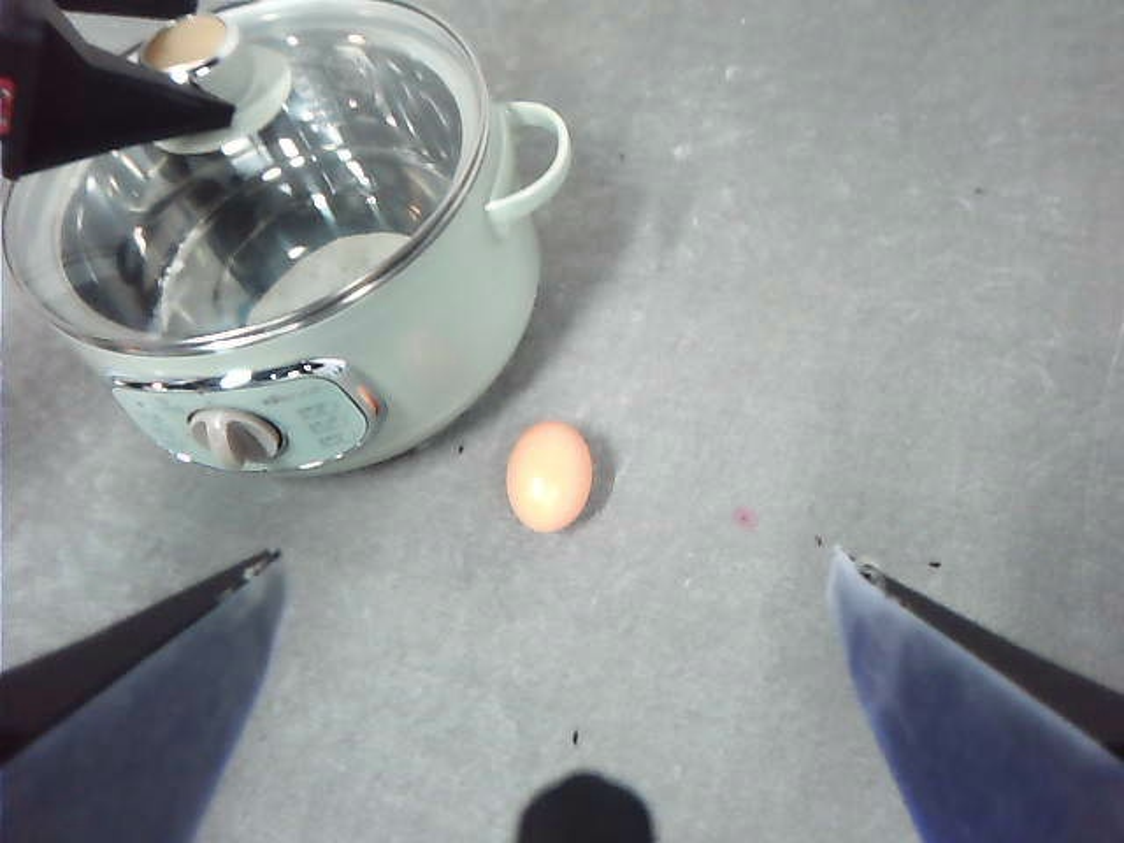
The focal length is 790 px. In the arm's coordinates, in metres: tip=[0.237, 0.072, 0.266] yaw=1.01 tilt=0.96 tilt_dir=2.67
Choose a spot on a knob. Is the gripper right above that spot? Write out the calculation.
Knob: pixel (239, 438)
Where the gripper would land: (639, 799)
Gap right in the picture ≈ -0.171 m
Gap up in the picture ≈ 0.137 m
Picture right, in the arm's axes = (cos(yaw), sin(yaw)) = (cos(1.01), sin(1.01)) = (0.532, 0.847)
Picture up, in the arm's axes = (-sin(yaw), cos(yaw)) = (-0.847, 0.532)
Move = gap right * picture right + gap up * picture up = -0.171 * (0.532, 0.847) + 0.137 * (-0.847, 0.532) = (-0.207, -0.072) m
Target = tip + move = (0.237, 0.072) + (-0.207, -0.072) = (0.030, 0.000) m
Length of the move = sqrt((-0.207)^2 + (-0.072)^2) = 0.219 m
Lined up (within 0.02 m)? 0.219 >= 0.02, so no
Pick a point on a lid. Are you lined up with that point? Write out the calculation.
Lid: pixel (223, 237)
Where the gripper would land: (639, 799)
Gap right in the picture ≈ -0.233 m
Gap up in the picture ≈ 0.298 m
Picture right, in the arm's axes = (cos(yaw), sin(yaw)) = (cos(1.01), sin(1.01)) = (0.532, 0.847)
Picture up, in the arm's axes = (-sin(yaw), cos(yaw)) = (-0.847, 0.532)
Move = gap right * picture right + gap up * picture up = -0.233 * (0.532, 0.847) + 0.298 * (-0.847, 0.532) = (-0.376, -0.039) m
Target = tip + move = (0.237, 0.072) + (-0.376, -0.039) = (-0.139, 0.033) m
Length of the move = sqrt((-0.376)^2 + (-0.039)^2) = 0.378 m
Lined up (within 0.02 m)? 0.378 >= 0.02, so no
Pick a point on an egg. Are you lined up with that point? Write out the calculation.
Egg: pixel (552, 461)
Where the gripper would land: (639, 799)
Gap right in the picture ≈ -0.036 m
Gap up in the picture ≈ 0.145 m
Picture right, in the arm's axes = (cos(yaw), sin(yaw)) = (cos(1.01), sin(1.01)) = (0.532, 0.847)
Picture up, in the arm's axes = (-sin(yaw), cos(yaw)) = (-0.847, 0.532)
Move = gap right * picture right + gap up * picture up = -0.036 * (0.532, 0.847) + 0.145 * (-0.847, 0.532) = (-0.142, 0.047) m
Target = tip + move = (0.237, 0.072) + (-0.142, 0.047) = (0.095, 0.119) m
Length of the move = sqrt((-0.142)^2 + 0.047^2) = 0.150 m
Lined up (within 0.02 m)? 0.150 >= 0.02, so no
